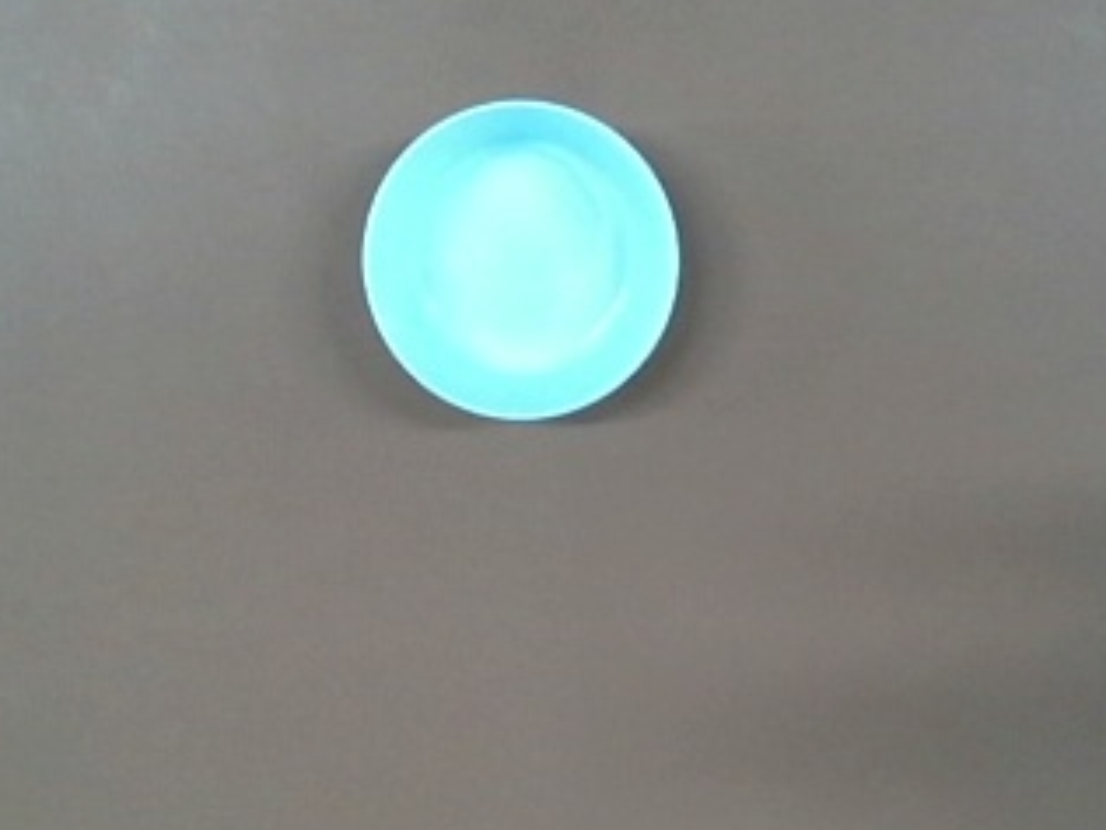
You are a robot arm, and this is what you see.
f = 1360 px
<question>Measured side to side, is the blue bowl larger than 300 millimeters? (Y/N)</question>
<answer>N</answer>
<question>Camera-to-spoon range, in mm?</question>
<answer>I can't tell, because I don't see any spoon.</answer>
